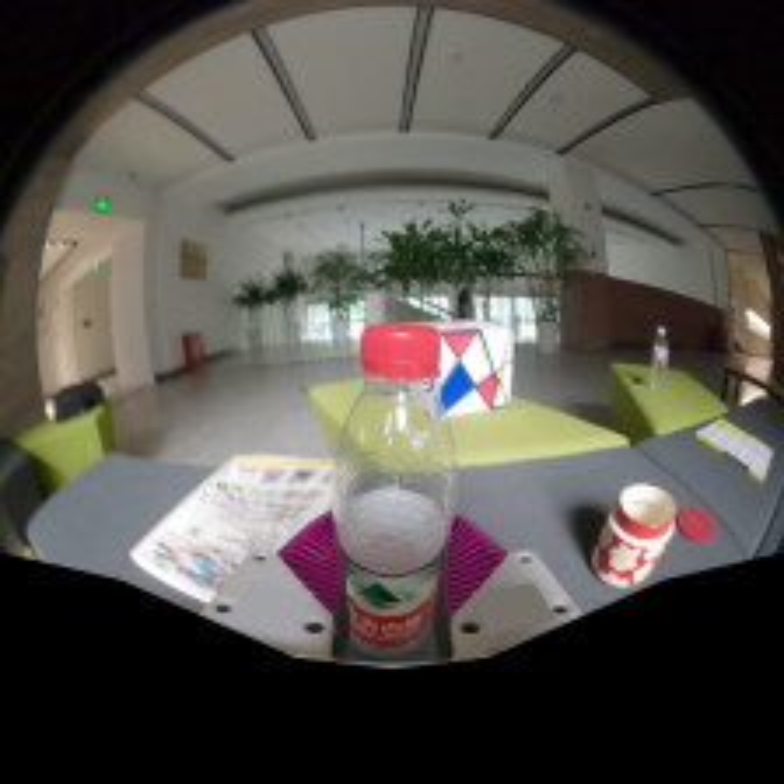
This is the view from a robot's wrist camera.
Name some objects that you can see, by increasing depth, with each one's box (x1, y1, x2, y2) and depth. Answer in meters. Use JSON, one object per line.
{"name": "newspaper", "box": [130, 455, 332, 602], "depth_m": 0.392}
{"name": "green ottoman", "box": [308, 378, 630, 466], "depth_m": 0.616}
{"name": "colorful geometric box", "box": [434, 322, 514, 416], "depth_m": 0.704}
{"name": "green potted plant", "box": [374, 220, 444, 315], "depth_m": 3.196}
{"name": "green potted plant", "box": [508, 206, 588, 354], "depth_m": 3.270}
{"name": "green potted plant", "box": [469, 224, 514, 322], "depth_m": 3.384}
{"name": "red fire extinguisher box", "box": [182, 332, 203, 371], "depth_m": 3.995}
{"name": "green potted plant", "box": [231, 273, 276, 350], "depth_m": 5.475}
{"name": "green potted plant", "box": [273, 270, 308, 343], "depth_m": 5.499}
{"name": "green potted plant", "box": [308, 248, 368, 343], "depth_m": 5.610}

